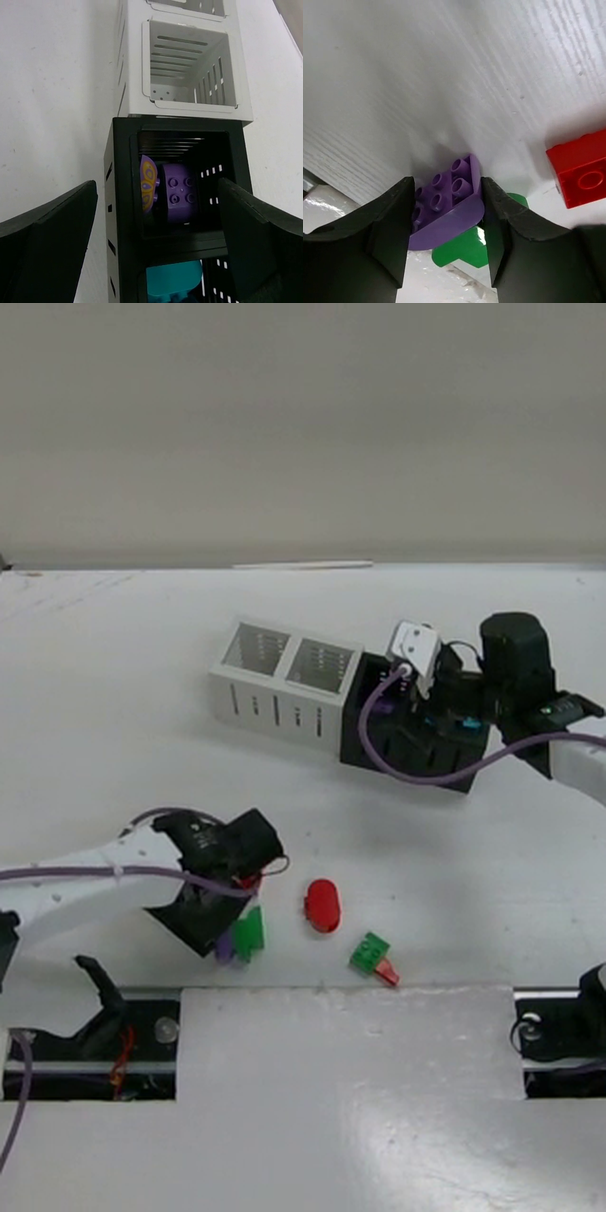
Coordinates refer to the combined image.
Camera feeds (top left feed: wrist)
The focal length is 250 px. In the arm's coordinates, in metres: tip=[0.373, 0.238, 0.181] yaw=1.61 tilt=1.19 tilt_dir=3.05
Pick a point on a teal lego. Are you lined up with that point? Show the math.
Teal lego: pixel (173, 277)
Going straight down, the gripper lands at: (146, 191)
Error right in the picture ≈ 0.038 m
Error up in the picture ≈ -0.066 m
Picture right, in the arm's axes = (cos(yaw), sin(yaw)) = (cos(1.61), sin(1.61)) = (-0.039, 0.999)
Picture up, in the arm's axes = (-sin(yaw), cos(yaw)) = (-0.999, -0.039)
Move = error right × picture right + error up × picture up = 0.038 × (-0.039, 0.999) + (-0.066) × (-0.999, -0.039) = (0.064, 0.041) m
New position = tip + move = (0.373, 0.238) + (0.064, 0.041) = (0.437, 0.279) m
Length of the move = √(0.064² + 0.041²) = 0.076 m
Lined up (within 0.02 m)? 0.076 ≥ 0.02, so no
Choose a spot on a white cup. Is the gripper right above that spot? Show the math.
White cup: pixel (187, 64)
Going straight down, the gripper lands at: (146, 191)
Error right in the picture ≈ 0.055 m
Error up in the picture ≈ 0.149 m
Picture right, in the arm's axes = (cos(yaw), sin(yaw)) = (cos(1.61), sin(1.61)) = (-0.039, 0.999)
Picture up, in the arm's axes = (-sin(yaw), cos(yaw)) = (-0.999, -0.039)
Move = error right × picture right + error up × picture up = 0.055 × (-0.039, 0.999) + 0.149 × (-0.999, -0.039) = (-0.151, 0.049) m
New position = tip + move = (0.373, 0.238) + (-0.151, 0.049) = (0.222, 0.287) m
Length of the move = √((-0.151)² + 0.049²) = 0.159 m
Lined up (within 0.02 m)? 0.159 ≥ 0.02, so no
